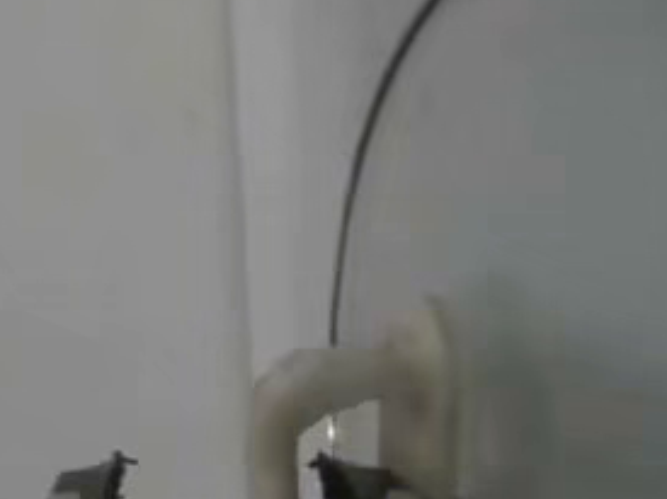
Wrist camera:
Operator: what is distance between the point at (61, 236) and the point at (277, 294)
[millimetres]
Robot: 140 millimetres
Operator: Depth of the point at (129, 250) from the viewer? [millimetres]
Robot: 496 millimetres
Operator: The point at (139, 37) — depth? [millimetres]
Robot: 513 millimetres
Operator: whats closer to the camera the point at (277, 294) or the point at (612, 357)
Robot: the point at (612, 357)
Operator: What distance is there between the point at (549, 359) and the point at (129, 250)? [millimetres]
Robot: 339 millimetres
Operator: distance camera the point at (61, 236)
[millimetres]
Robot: 479 millimetres
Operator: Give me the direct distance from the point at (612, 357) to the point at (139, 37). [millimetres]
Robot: 407 millimetres
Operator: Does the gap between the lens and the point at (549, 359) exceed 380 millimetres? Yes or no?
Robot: no
